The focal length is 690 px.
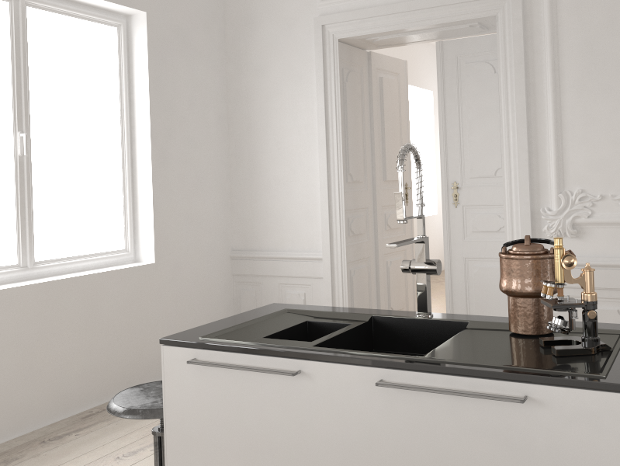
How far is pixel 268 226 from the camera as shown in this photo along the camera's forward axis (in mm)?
5482

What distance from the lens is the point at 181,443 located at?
215cm

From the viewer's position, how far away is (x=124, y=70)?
4843 millimetres

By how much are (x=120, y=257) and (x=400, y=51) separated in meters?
5.20

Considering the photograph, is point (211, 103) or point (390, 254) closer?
point (211, 103)

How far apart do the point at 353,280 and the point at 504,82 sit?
188 cm

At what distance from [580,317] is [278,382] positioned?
2.95 meters

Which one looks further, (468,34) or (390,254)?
(390,254)

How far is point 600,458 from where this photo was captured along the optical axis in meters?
1.53

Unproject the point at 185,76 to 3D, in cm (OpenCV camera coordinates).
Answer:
(-94, -118, 515)

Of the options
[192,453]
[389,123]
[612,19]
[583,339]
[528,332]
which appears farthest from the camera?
[389,123]

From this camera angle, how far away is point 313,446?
1910 mm

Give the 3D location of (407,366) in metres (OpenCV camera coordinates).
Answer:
(0.25, 0.33, 1.75)

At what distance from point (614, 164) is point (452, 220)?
143 cm

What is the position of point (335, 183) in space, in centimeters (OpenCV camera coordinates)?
(19, -37, 513)

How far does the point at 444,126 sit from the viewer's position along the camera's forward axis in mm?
5236

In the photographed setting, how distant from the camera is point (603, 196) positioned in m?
4.18

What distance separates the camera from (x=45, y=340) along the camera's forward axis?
4.16m

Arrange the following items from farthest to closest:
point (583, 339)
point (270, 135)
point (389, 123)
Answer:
point (389, 123), point (270, 135), point (583, 339)

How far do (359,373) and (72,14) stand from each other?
11.9 feet

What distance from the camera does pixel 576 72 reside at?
165 inches

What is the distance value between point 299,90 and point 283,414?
3.65m
